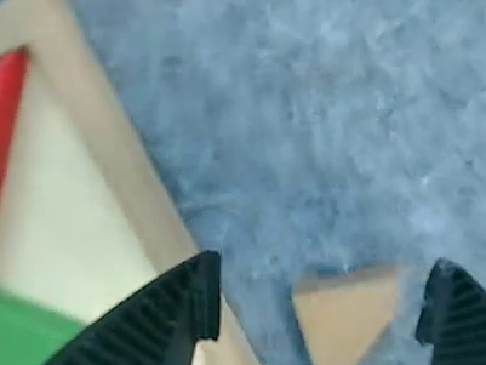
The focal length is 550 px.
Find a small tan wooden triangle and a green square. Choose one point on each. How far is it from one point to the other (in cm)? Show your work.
Small tan wooden triangle: pixel (343, 326), depth ≈ 14.8 cm
Green square: pixel (23, 340), depth ≈ 15.5 cm
Offset across the image ≈ 8.9 cm
Depth offset = 15.5 − 14.8 = 0.7 cm
Distance = √(offset across the image² + depth offset²) = √(8.9² + 0.7²) = 8.9 cm
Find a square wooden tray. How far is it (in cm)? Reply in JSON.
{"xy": [113, 166], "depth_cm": 13.9}
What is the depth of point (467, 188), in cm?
13.6
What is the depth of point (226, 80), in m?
0.135
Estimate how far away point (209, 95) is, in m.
0.137
